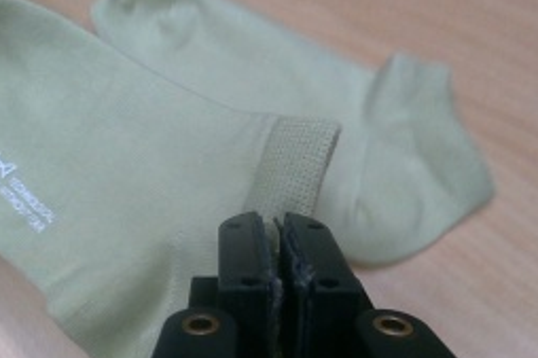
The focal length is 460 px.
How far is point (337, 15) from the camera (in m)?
0.235
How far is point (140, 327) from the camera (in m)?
0.118
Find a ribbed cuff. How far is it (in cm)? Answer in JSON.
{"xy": [295, 155], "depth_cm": 11.1}
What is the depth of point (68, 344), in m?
0.162
